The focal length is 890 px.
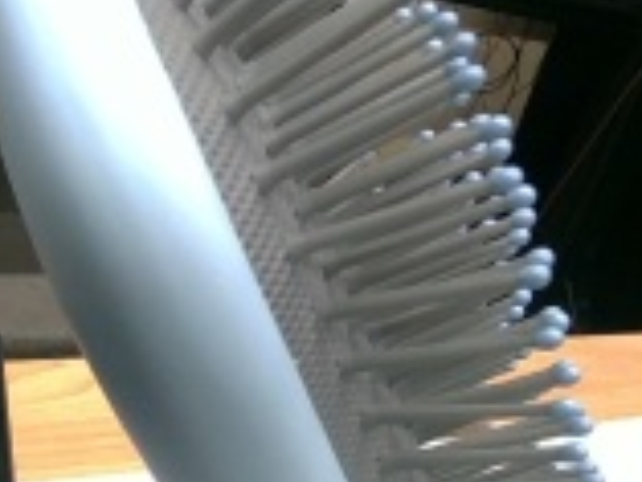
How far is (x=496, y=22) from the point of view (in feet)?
5.20

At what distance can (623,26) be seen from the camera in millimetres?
1312

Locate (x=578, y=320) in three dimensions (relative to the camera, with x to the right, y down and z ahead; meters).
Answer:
(0.428, 0.136, 1.506)

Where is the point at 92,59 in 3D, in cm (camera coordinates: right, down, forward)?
(-1.7, -1.3, 6.5)

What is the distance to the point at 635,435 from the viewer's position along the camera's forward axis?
42.6 centimetres

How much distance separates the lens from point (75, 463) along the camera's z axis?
0.32m

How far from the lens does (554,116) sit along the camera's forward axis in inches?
55.26

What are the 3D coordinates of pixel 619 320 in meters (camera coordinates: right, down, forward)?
(0.506, 0.139, 1.538)

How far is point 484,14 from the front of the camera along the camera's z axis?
5.164 ft

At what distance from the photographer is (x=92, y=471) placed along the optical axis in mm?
319

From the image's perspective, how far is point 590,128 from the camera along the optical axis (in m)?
1.36

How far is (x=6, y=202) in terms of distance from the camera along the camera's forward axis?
1762 mm
